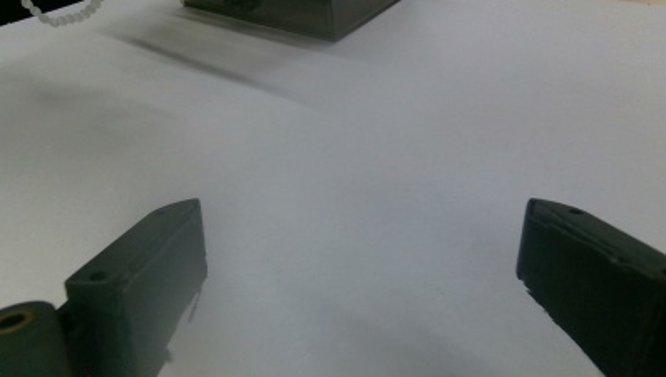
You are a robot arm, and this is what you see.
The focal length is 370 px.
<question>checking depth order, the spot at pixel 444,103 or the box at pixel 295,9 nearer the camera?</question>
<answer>The spot at pixel 444,103.</answer>
